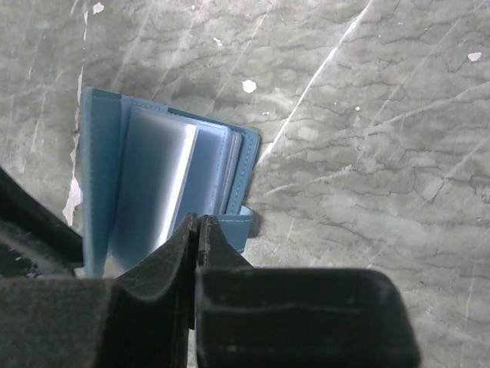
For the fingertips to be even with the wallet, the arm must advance 0.040m.
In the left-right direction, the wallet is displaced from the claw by 0.020m to the left.
